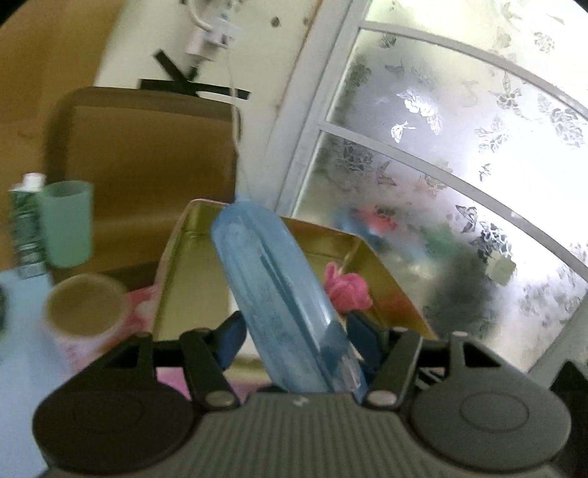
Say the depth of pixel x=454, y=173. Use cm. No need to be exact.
The camera is 44 cm from pixel x=454, y=173.
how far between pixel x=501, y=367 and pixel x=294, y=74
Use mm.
approx 643 mm
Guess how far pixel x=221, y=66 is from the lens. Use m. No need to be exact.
The depth is 0.39 m.
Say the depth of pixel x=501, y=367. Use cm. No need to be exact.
Pixel x=501, y=367 sits about 6 cm away.
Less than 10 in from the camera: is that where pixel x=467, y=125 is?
no
